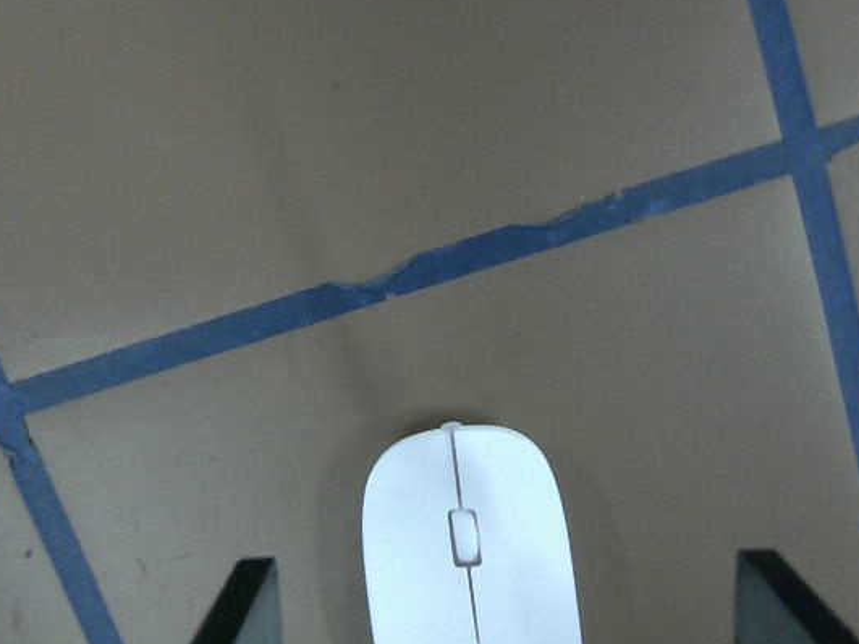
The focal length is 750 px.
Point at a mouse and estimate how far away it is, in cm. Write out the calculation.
Pixel: (469, 581)
Edges: (364, 569), (570, 549)
Apparent size = √((570 - 364)² + (569 - 549)²) = 207 px
Real size ≈ 5.7 cm
Depth = focal length × real size / apparent size = 750 × 5.7 / 207 = 20.7 cm
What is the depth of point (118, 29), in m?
0.200
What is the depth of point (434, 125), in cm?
20.6
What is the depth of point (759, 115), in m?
0.207
